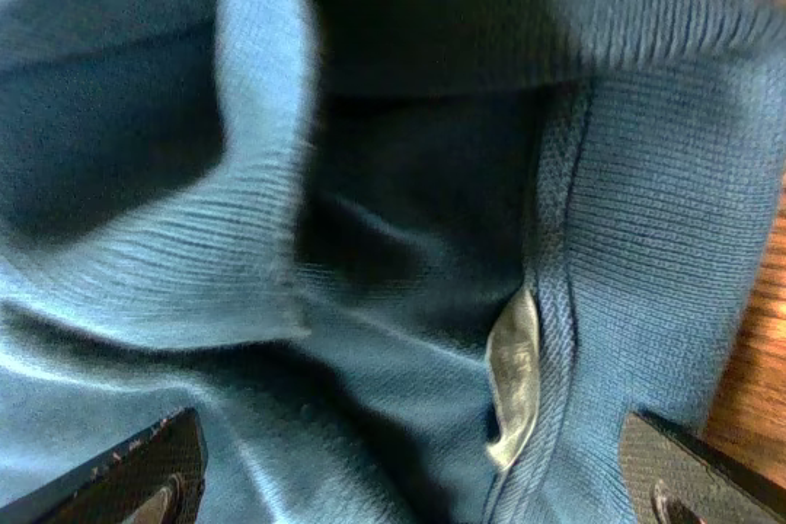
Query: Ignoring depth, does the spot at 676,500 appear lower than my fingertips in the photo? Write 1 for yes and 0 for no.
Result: 1
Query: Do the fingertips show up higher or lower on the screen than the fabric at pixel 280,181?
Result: lower
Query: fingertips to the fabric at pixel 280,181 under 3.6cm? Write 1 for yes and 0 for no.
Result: 0
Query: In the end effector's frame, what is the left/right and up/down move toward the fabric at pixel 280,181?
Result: left by 2.4cm, up by 5.0cm
